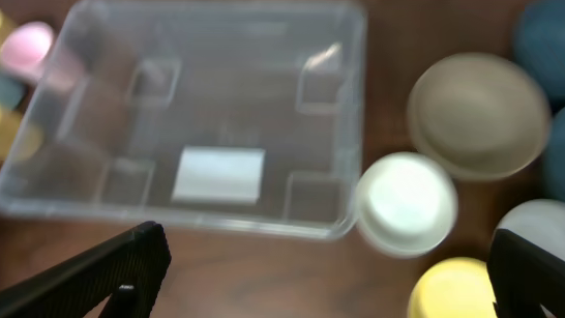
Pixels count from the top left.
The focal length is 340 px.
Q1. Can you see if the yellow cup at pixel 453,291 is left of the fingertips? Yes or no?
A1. No.

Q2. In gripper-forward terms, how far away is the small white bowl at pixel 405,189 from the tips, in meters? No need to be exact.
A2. 0.31 meters.

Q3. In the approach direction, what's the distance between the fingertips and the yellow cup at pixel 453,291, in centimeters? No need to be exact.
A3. 22 centimeters.

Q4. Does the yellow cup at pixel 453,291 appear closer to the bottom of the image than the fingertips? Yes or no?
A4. Yes.

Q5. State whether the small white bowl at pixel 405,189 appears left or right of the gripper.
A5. Right.

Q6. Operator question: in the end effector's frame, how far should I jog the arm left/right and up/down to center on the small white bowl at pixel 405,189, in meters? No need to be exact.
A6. 0.11 meters right; 0.19 meters down.

